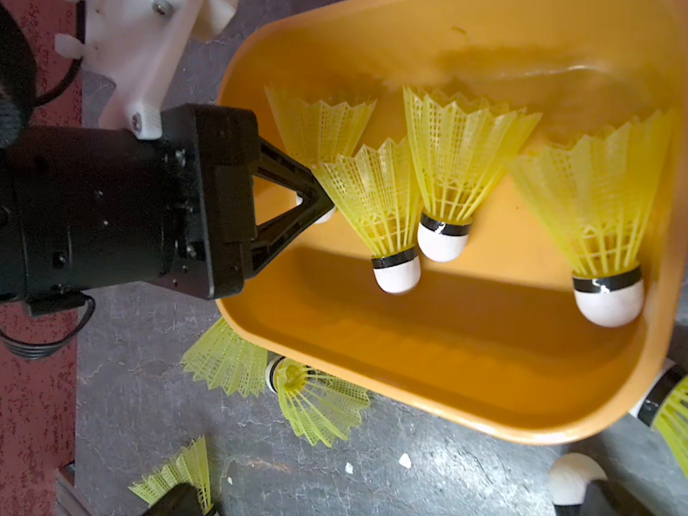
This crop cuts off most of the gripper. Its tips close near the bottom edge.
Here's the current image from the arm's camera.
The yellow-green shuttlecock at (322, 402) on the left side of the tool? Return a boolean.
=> true
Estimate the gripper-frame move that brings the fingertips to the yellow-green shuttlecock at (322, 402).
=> 0.047 m left / 0.107 m down / 0.149 m forward
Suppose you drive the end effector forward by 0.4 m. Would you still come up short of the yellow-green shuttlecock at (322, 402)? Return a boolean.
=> false
